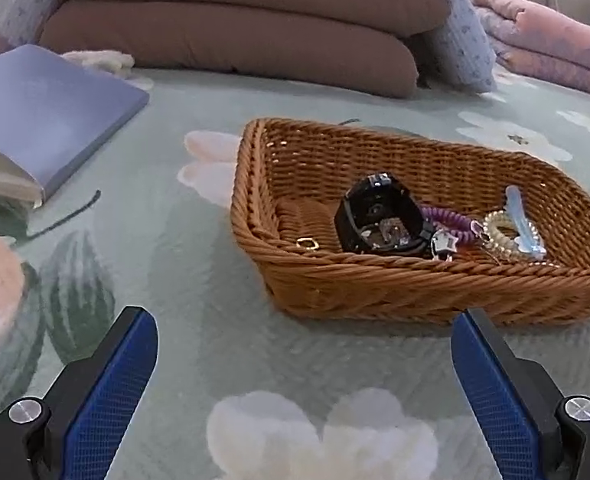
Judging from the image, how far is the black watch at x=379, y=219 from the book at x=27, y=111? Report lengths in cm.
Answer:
32.8 cm
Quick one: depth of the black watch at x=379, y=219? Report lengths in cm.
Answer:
33.0 cm
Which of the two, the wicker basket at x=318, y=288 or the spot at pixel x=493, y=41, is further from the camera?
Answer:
The spot at pixel x=493, y=41
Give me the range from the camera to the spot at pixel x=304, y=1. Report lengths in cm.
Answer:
65.1 cm
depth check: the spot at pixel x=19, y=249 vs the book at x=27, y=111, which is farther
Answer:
The book at x=27, y=111
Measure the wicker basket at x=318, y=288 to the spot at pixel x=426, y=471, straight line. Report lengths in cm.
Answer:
10.9 cm
